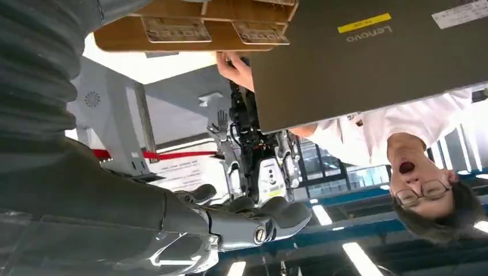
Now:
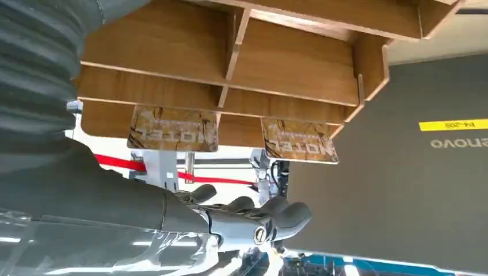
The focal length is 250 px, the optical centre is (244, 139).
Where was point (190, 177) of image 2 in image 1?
[154, 155]
